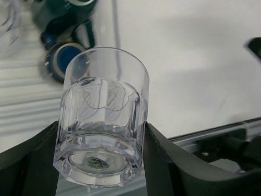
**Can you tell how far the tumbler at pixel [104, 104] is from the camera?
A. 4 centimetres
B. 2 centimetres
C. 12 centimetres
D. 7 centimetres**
C

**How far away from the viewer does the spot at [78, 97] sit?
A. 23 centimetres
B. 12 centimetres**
B

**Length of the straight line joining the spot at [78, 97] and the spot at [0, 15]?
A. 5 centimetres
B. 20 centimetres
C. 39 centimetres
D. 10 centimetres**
B

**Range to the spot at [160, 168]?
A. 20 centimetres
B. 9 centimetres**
B

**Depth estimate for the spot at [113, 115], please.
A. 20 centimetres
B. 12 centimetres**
B

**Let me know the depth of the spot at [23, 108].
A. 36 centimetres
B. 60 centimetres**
A

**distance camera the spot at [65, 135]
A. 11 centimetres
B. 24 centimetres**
A

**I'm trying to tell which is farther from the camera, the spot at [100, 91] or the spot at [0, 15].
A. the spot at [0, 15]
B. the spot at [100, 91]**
A

